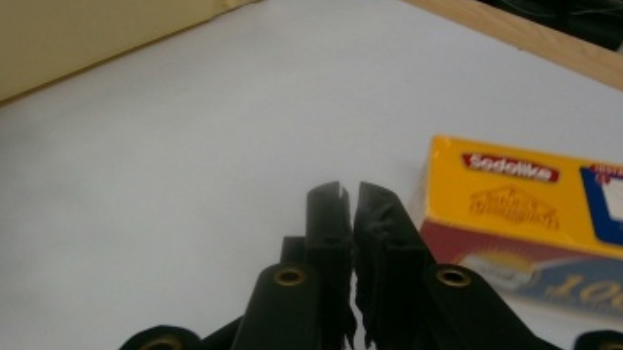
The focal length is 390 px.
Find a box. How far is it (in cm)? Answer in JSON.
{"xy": [568, 227], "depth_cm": 15.5}
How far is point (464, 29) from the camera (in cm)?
34.9
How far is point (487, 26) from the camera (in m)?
0.371
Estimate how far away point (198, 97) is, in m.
0.288
